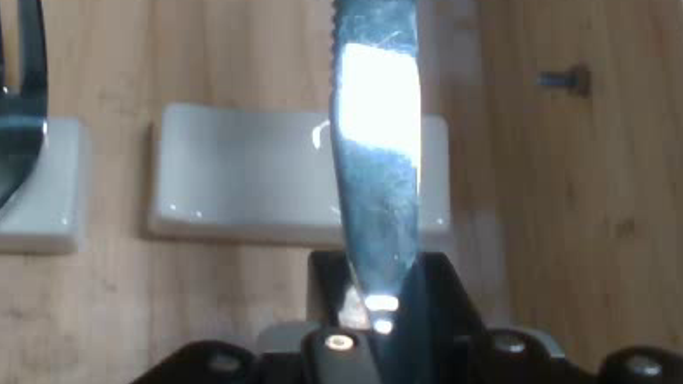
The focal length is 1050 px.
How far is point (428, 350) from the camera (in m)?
0.159
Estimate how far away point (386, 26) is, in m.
0.177
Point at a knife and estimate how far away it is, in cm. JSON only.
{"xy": [376, 87], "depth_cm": 17.5}
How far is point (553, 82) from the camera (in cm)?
24.3
